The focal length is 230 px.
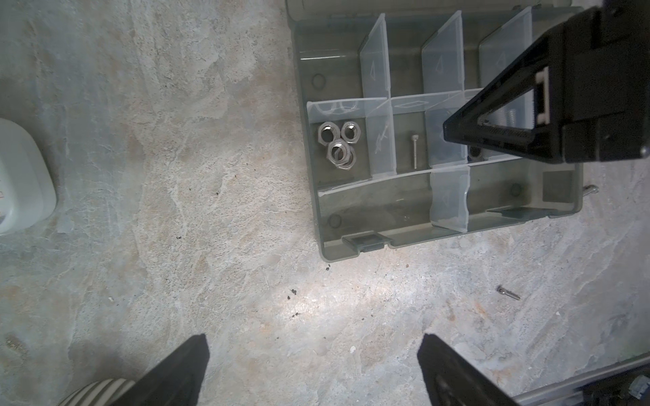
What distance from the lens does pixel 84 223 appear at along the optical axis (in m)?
0.221

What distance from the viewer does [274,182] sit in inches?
9.71

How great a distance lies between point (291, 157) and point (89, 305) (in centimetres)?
24.7

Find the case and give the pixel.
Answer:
[330,251]

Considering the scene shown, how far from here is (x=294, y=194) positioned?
25.1 centimetres

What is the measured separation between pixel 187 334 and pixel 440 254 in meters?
0.310

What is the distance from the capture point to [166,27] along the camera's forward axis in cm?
21.6

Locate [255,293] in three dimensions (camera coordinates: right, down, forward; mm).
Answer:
(-66, 83, 254)

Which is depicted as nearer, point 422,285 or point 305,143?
point 305,143

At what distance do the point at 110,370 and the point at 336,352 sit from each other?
0.243 metres

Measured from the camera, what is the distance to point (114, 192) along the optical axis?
22.2 cm

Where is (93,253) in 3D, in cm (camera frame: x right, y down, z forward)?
(-21.8, 3.6, 22.4)

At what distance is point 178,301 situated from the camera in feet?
0.793

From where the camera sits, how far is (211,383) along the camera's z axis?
0.256 metres

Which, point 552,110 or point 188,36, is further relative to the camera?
point 188,36

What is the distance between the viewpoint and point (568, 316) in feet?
1.097

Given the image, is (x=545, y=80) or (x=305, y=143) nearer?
(x=545, y=80)

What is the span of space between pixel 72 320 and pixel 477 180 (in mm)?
474
